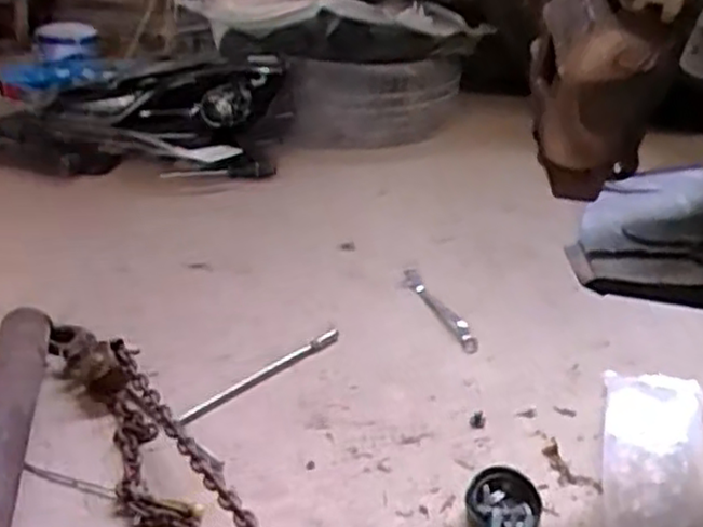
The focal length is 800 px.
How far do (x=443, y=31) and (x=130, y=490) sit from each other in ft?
5.20

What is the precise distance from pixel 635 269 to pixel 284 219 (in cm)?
75.7

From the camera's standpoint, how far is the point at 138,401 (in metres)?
0.97

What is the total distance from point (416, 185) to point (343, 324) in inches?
23.07

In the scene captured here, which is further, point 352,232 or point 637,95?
point 352,232

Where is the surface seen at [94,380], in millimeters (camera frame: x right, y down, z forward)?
(-324, 148, 1003)

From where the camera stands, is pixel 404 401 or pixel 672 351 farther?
pixel 672 351

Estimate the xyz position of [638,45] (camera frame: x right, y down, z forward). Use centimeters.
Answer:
(17.3, -13.1, 48.2)

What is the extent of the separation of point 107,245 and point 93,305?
0.27 meters

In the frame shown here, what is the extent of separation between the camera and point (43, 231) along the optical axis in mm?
1426

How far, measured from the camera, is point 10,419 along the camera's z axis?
2.752 feet

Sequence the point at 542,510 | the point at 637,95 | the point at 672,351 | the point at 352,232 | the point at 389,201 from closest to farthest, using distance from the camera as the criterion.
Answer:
the point at 637,95, the point at 542,510, the point at 672,351, the point at 352,232, the point at 389,201

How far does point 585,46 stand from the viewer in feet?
1.59

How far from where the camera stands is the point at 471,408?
1.04 metres

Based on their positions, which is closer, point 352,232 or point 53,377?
point 53,377

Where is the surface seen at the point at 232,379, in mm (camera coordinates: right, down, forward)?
(-156, 152, 1044)

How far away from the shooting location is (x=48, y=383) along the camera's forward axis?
1.03m

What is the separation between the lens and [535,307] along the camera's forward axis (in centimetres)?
128.0

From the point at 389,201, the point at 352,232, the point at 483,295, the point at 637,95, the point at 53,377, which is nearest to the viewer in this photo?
the point at 637,95

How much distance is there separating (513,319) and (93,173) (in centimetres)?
92.3

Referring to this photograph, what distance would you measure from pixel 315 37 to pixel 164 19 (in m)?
0.39

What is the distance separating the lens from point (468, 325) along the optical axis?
3.938ft

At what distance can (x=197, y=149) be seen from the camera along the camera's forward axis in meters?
1.62
